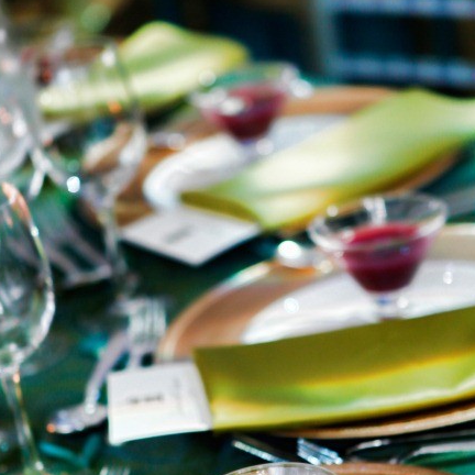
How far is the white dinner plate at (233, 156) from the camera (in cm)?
162.2
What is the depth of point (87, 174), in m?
1.367
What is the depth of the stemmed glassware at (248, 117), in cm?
161.3
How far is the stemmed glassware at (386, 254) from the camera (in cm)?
118.5
